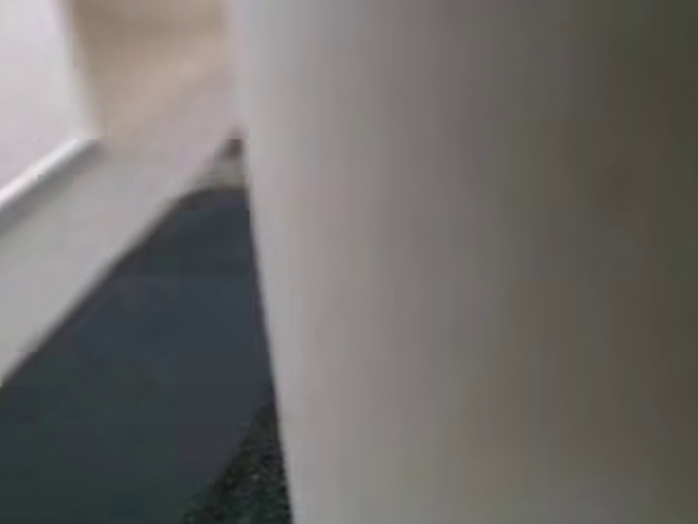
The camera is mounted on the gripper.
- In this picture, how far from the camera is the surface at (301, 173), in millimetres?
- 54 mm
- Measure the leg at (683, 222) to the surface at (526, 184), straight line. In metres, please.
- 0.008 m
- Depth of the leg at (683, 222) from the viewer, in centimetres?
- 4.3 cm
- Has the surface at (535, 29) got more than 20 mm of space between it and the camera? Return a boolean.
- true
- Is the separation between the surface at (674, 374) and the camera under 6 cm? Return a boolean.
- true
